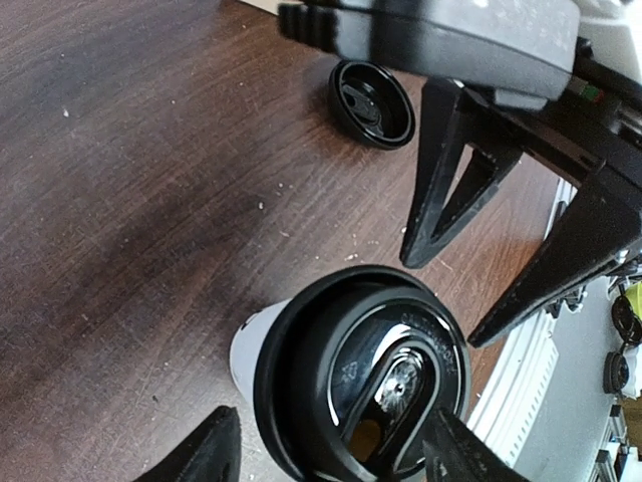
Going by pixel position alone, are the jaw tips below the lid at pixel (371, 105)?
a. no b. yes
b
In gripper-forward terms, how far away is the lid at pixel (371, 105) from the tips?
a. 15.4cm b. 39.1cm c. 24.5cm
c
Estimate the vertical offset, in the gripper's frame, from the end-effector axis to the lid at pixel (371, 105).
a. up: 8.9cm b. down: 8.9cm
a
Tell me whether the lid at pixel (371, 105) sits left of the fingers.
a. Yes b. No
b
